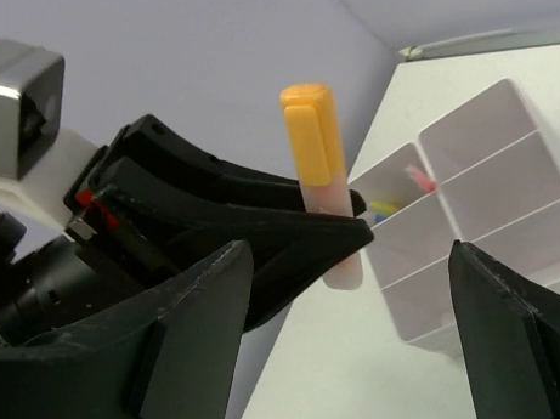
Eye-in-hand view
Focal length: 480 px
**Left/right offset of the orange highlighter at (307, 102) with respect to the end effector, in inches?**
left 0.7 inches

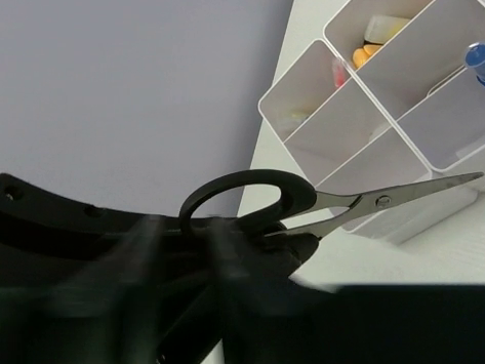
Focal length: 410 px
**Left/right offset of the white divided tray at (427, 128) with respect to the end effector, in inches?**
right 7.6 inches

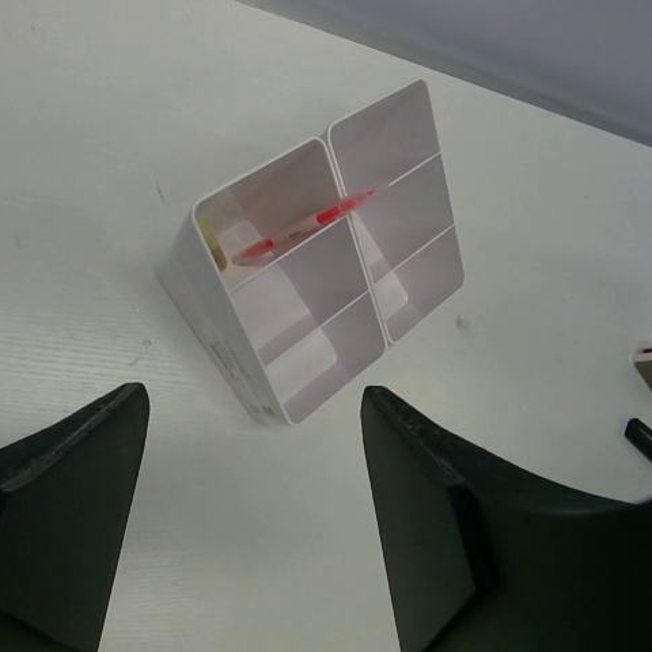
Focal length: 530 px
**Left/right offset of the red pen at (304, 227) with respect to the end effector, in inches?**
right 1.0 inches

